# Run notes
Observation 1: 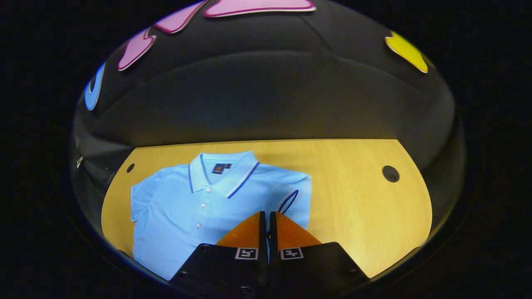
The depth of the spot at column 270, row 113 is 250 mm.
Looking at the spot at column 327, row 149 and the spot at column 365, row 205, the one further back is the spot at column 327, row 149.
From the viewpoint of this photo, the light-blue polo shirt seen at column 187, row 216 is 189 mm away.
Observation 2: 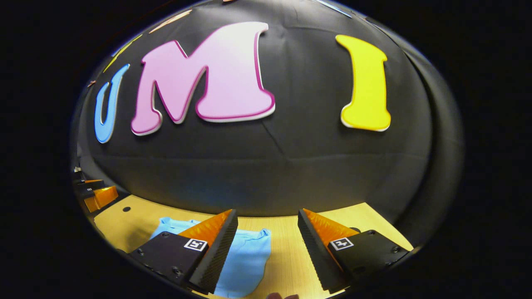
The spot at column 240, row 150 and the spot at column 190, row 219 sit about 328 mm from each other.
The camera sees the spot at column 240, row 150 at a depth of 262 mm.
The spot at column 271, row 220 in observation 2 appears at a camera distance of 342 mm.
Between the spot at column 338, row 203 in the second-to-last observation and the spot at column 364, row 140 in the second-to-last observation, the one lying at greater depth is the spot at column 364, row 140 in the second-to-last observation.
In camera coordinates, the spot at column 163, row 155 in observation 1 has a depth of 331 mm.
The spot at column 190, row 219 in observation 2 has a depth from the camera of 325 mm.
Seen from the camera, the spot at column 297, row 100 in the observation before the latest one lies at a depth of 218 mm.
